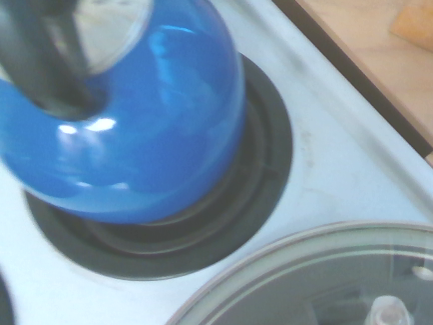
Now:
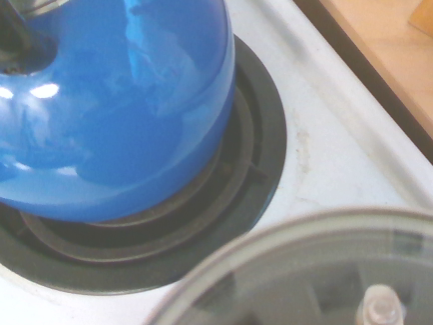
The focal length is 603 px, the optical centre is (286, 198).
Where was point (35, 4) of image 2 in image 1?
[89, 66]
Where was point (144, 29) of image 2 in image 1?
[169, 71]
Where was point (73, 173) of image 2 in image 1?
[123, 187]
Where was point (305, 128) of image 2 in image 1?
[308, 129]
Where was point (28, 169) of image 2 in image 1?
[88, 186]
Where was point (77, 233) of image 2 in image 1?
[130, 232]
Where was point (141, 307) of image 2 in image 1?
[185, 287]
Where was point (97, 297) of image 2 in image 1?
[150, 282]
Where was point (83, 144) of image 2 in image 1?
[131, 163]
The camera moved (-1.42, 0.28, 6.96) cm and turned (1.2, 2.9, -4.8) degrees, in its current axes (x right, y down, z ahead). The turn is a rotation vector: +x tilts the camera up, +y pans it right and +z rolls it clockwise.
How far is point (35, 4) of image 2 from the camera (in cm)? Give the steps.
In image 1: (89, 66)
Lens distortion: small
Without the rotation = (89, 66) rotated by (-1.2, -2.9, 4.8) degrees = (67, 59)
Shift in y = 59 - 4 = 55 px
Pixels from centre = 59 - 198 = -139 px
Depth = (focal length * move down - pixels from centre * move ahead) / shift = (603 * 0.28 - (-139) * 6.96) / 55 = (168.84 - (-967.44)) / 55 = 1136.28 / 55 = 20.7 cm
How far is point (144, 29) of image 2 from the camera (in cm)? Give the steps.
In image 1: (169, 71)
Lens distortion: small
Without the rotation = (169, 71) rotated by (-1.2, -2.9, 4.8) degrees = (148, 72)
Shift in y = 72 - 29 = 43 px
Pixels from centre = 72 - 198 = -126 px
Depth = (focal length * move down - pixels from centre * move ahead) / shift = (603 * 0.28 - (-126) * 6.96) / 43 = (168.84 - (-876.96)) / 43 = 1045.8 / 43 = 24.3 cm
